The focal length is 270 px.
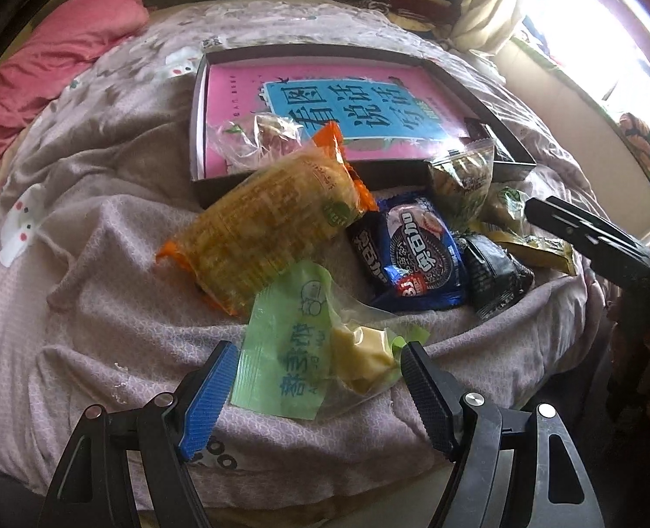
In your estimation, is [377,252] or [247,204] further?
[377,252]

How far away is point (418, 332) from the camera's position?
0.132 metres

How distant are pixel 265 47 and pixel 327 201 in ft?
0.855

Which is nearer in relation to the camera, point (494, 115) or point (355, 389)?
point (355, 389)

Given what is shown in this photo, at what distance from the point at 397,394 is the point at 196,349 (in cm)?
9.7

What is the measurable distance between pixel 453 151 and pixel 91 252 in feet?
0.700

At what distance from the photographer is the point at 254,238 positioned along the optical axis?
0.112m

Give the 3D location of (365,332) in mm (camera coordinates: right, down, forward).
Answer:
(18, 31, 117)

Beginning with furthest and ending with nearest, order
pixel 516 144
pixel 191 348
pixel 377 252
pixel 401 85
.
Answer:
pixel 401 85
pixel 516 144
pixel 377 252
pixel 191 348

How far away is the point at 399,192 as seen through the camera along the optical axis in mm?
169

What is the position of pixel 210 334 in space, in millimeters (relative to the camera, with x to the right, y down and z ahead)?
(-50, 30, 106)

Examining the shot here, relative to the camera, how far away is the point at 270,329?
0.396ft

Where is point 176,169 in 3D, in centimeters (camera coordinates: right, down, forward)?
(-10.3, -6.7, 15.9)

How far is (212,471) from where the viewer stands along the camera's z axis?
94mm

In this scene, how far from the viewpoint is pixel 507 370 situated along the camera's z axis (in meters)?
0.133

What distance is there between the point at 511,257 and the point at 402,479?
173 mm

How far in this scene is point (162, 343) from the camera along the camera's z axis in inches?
3.85

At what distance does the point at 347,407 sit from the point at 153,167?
20.0 centimetres

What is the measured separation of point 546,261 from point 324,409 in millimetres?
206

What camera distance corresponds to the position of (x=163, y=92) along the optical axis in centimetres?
18.8

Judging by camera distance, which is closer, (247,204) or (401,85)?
(247,204)

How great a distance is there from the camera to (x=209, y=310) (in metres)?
0.115

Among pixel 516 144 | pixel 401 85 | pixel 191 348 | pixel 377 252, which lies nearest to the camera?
pixel 191 348
